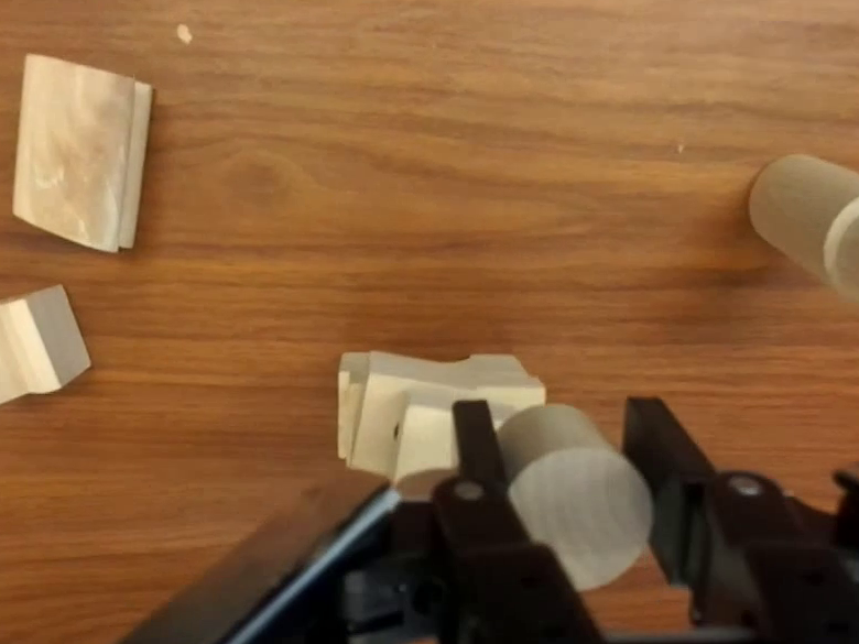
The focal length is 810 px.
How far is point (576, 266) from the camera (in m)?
0.282
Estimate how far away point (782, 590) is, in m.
0.095
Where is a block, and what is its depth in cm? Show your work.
Location: (83, 129)
Edge pixels: (68, 239), (90, 67)
Size in pixels = √((90 − 68)² + (239 − 67)²) = 173 px
Real size ≈ 5.0 cm
Depth = focal length × real size / size in pixels = 810 × 5.0 / 173 = 23.4 cm
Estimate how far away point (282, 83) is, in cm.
26.4
